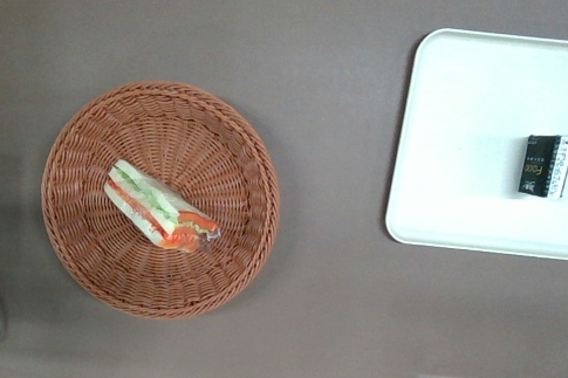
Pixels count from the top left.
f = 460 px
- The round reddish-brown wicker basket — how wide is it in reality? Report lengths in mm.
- 294 millimetres
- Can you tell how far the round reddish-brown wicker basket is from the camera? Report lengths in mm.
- 608 millimetres
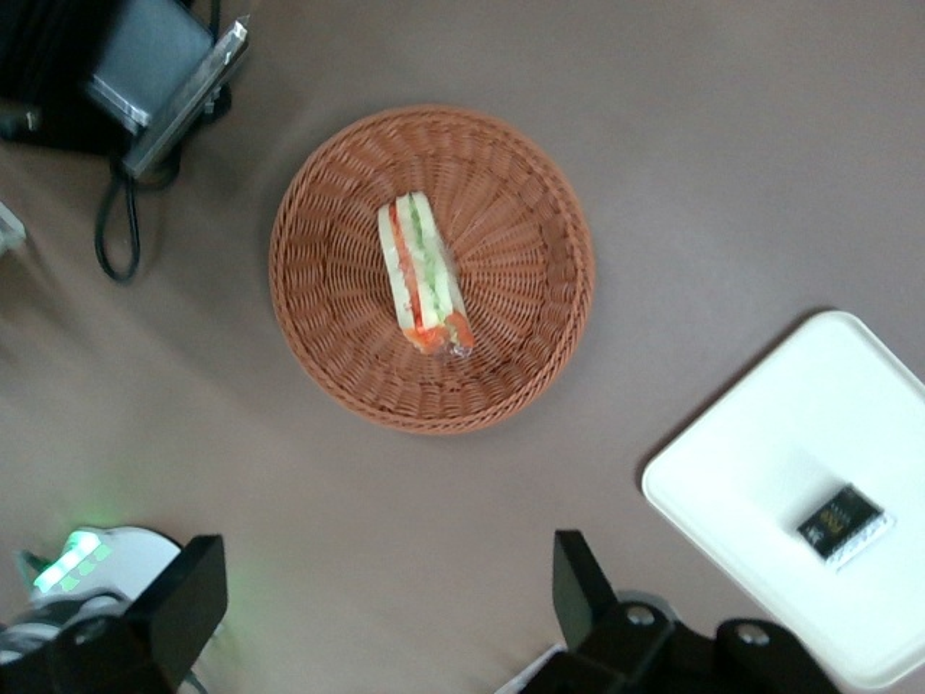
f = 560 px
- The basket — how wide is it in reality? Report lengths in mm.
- 293 millimetres
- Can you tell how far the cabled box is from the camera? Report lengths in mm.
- 474 millimetres
